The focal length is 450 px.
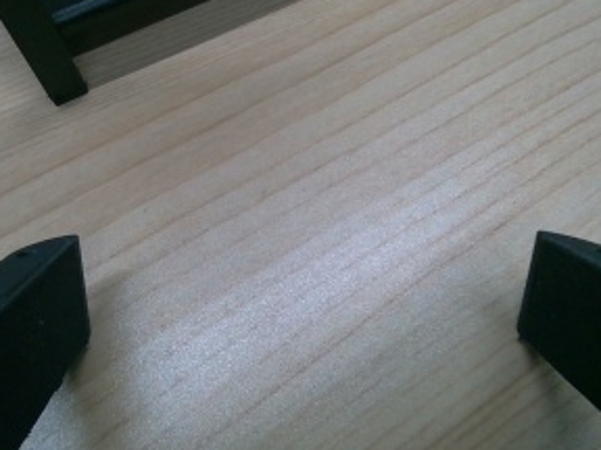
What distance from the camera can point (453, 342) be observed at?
0.324ft

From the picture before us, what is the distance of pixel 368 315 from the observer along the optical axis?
10.0cm

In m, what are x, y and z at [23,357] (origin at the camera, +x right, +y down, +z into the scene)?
(-0.041, 0.019, 0.062)

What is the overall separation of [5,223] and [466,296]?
0.108 m

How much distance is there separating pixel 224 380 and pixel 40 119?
0.084m

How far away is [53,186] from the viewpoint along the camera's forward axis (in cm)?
10.7

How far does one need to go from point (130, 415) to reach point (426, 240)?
0.245ft

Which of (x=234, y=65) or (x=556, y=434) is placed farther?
(x=234, y=65)

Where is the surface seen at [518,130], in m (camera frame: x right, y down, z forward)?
(0.057, -0.025, 0.125)

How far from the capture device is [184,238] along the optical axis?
0.340 feet

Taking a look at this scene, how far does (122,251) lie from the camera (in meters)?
0.101

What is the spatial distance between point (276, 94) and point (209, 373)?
75 mm

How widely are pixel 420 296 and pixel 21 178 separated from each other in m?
0.100

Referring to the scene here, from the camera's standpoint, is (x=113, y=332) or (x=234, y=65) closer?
(x=113, y=332)

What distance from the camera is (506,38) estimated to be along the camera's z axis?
0.459ft

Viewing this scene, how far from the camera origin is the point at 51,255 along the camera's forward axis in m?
0.071

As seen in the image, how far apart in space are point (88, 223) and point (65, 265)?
0.032m

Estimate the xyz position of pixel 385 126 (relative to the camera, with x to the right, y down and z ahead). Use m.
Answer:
(0.022, -0.026, 0.122)

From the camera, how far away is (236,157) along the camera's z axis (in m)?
0.114

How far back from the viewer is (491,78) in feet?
0.435
